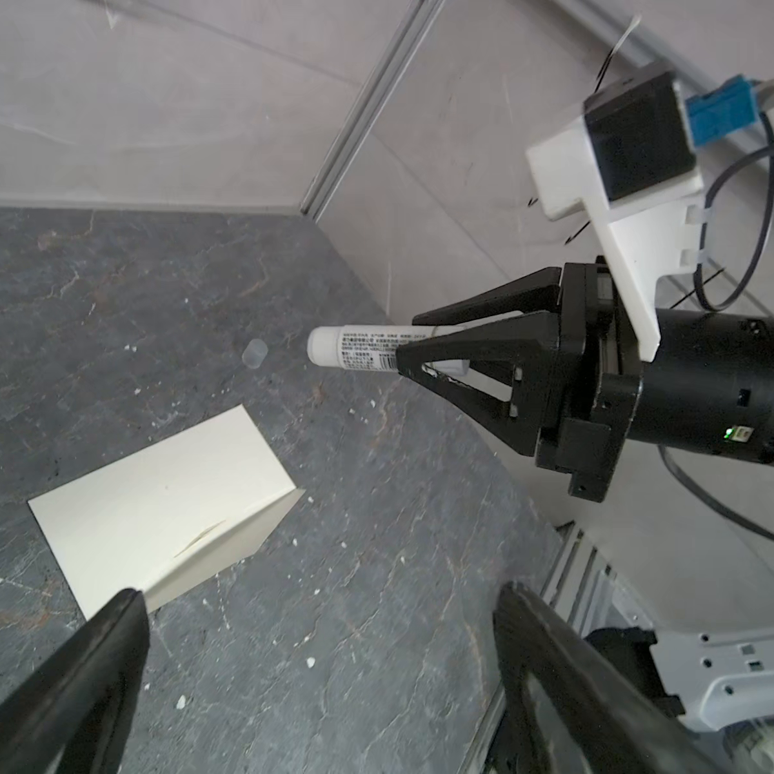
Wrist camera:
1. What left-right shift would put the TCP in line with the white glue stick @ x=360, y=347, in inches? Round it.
The arm's lateral step to align the jaws with the white glue stick @ x=360, y=347 is 1 inch right.
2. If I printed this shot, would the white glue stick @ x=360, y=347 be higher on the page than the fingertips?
Yes.
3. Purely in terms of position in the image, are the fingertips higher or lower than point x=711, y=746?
In the image, the fingertips appear higher than point x=711, y=746.
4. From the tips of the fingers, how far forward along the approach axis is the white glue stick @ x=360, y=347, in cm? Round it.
The forward offset of the white glue stick @ x=360, y=347 from the gripper's fingertips along the tool axis is 16 centimetres.
